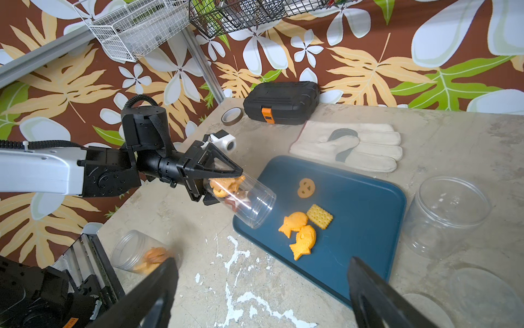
<question>For alignment with the blue tray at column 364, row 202, would you move the gripper left or right?</question>
<answer>right</answer>
<question>How far is the orange fish-shaped toy biscuit at column 295, row 221 displaced sideways from the gripper fingers?</question>
<answer>6.8 cm to the right</answer>
